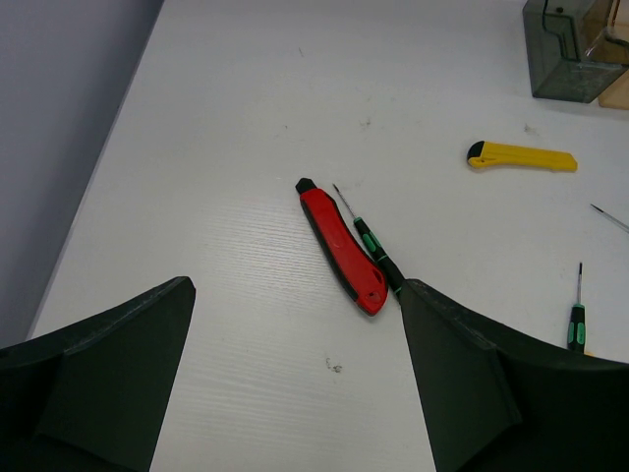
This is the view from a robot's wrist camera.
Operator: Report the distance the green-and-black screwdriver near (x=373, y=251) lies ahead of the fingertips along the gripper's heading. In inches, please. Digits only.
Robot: 5.8
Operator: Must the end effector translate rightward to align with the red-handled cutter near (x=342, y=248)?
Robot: yep
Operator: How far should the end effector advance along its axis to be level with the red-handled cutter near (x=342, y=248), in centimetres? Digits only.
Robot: 14.4
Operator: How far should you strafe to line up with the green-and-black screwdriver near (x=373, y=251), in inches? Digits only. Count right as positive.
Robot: 2.6
